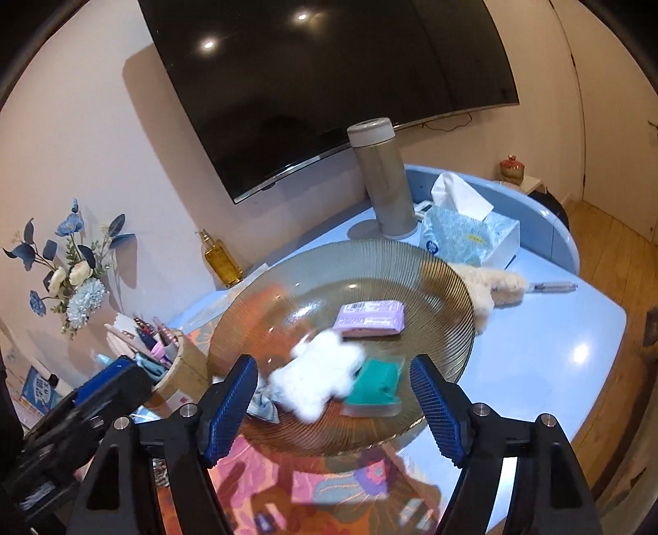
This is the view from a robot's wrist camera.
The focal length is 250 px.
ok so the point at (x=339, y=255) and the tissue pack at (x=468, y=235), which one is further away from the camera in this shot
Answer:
the point at (x=339, y=255)
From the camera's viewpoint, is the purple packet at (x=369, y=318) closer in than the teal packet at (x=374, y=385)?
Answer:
no
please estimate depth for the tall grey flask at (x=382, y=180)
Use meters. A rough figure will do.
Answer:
0.36 meters
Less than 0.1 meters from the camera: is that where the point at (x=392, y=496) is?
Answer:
no
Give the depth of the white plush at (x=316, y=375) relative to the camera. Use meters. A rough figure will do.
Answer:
0.24 meters
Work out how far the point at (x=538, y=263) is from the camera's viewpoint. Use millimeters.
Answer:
278 millimeters
